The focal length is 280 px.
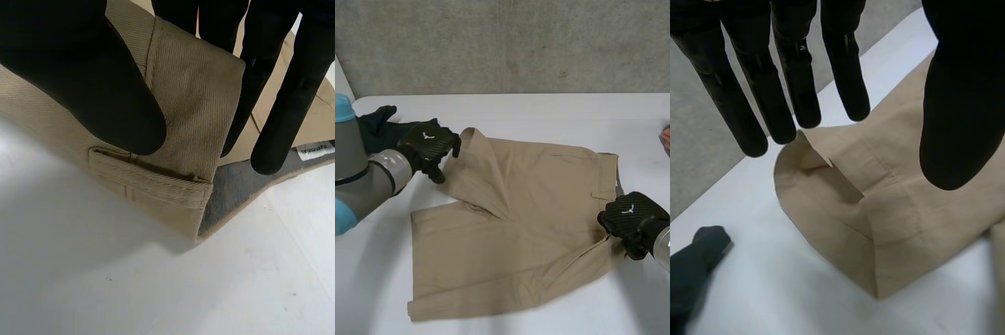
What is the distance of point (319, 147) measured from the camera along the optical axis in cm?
28.6

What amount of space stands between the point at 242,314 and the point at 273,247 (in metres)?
0.055

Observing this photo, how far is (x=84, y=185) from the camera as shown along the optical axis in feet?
0.552

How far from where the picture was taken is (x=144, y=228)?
0.173 metres

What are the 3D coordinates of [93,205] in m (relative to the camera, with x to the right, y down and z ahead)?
(-0.044, 0.023, 0.166)

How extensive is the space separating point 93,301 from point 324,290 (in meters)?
0.175

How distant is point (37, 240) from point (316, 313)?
19.8 centimetres

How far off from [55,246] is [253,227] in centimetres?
13.6

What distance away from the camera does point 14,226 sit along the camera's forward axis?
0.151m

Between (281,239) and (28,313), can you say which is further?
(281,239)

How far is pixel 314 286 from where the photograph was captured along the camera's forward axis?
8.12 inches

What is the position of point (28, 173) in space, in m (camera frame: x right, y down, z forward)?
(-0.079, 0.003, 0.160)

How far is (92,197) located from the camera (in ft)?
0.551

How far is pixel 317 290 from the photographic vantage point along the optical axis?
0.674 ft

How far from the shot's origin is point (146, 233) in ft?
0.564

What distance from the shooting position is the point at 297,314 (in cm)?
19.0

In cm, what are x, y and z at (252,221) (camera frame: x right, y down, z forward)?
(6.4, 4.1, 20.6)

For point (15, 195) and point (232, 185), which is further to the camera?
point (232, 185)

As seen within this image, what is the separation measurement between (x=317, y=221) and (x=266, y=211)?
0.202 feet

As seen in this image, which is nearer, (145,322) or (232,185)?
(145,322)

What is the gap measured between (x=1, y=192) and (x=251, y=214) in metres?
0.166
